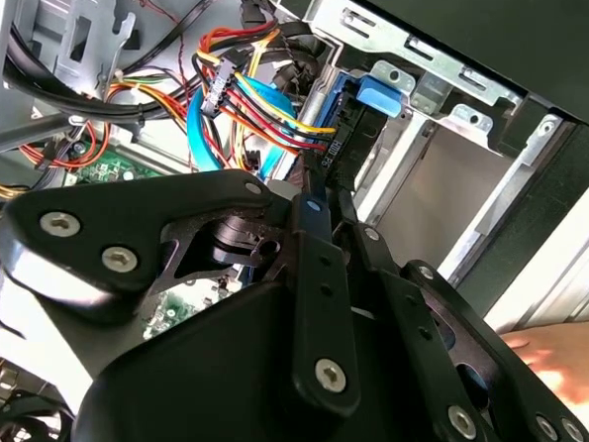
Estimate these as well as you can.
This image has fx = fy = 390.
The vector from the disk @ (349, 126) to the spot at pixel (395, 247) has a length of 6 in.
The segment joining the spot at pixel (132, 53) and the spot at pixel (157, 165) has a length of 3 in.
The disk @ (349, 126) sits 6 in from the camera.
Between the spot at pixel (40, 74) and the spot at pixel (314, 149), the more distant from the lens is the spot at pixel (40, 74).
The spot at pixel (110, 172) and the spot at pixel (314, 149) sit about 9 in from each other.
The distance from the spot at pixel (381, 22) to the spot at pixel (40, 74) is 7 in.
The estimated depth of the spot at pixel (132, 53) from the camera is 12 in.
